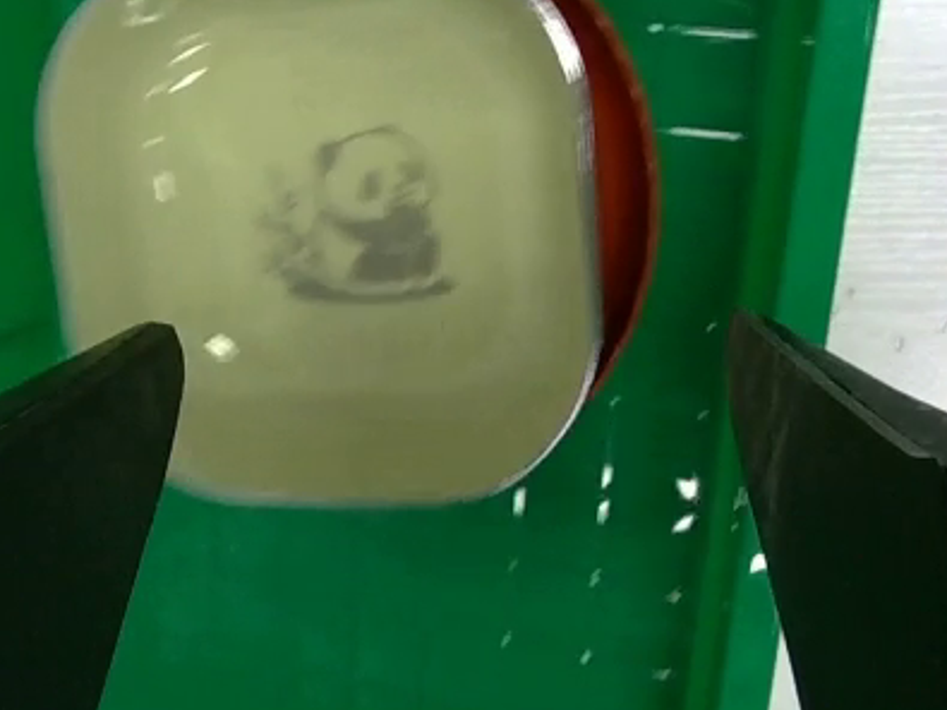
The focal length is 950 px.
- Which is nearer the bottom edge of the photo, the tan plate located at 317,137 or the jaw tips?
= the jaw tips
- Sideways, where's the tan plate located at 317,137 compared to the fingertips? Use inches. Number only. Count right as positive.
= -1.5
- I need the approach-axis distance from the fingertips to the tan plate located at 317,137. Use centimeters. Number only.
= 9.7
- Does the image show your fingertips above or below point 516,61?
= below
